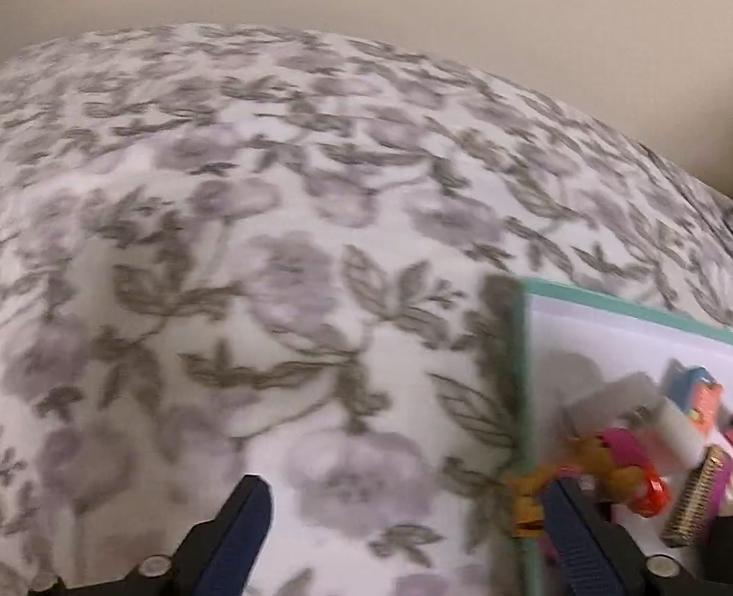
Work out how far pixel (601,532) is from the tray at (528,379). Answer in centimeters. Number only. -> 14.8
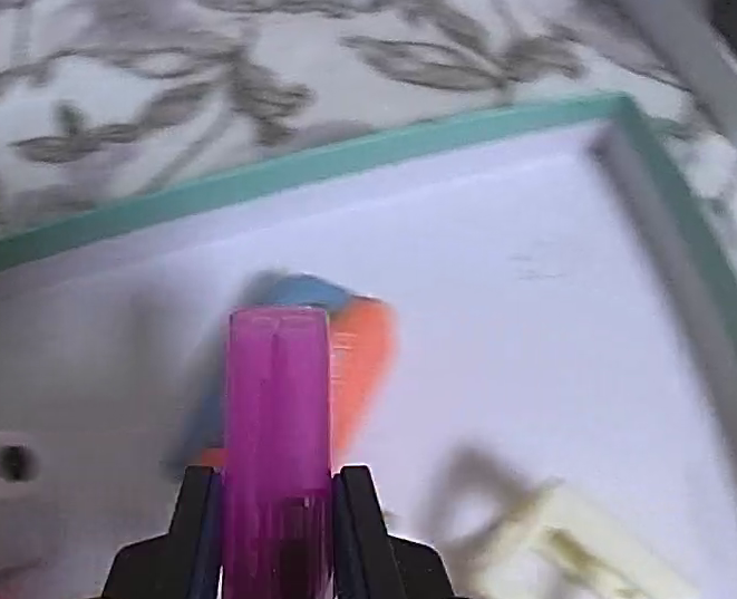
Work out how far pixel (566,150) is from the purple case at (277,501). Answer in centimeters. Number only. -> 17.5
